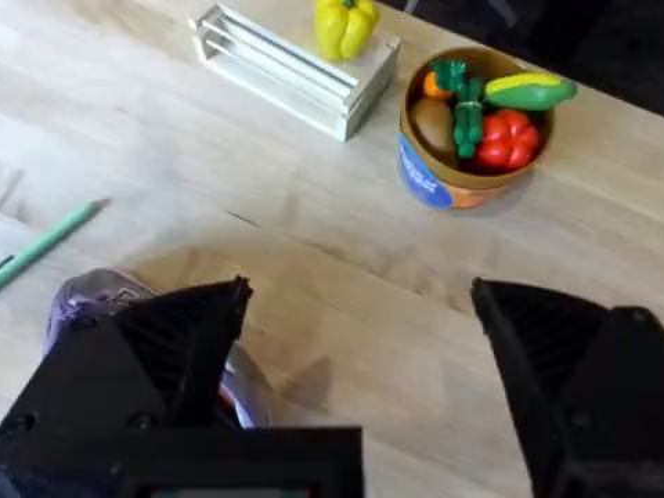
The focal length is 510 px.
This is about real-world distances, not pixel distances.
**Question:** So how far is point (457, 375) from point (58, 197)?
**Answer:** 41.5 centimetres.

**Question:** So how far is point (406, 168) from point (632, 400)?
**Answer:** 38.1 centimetres.

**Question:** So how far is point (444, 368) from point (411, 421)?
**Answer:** 5.6 centimetres.

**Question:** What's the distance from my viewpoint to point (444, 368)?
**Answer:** 46.0 centimetres.

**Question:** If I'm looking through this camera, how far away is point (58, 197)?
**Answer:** 50.2 centimetres.

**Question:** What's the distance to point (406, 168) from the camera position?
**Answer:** 47.5 centimetres.

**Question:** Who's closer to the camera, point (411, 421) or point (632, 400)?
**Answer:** Point (632, 400).

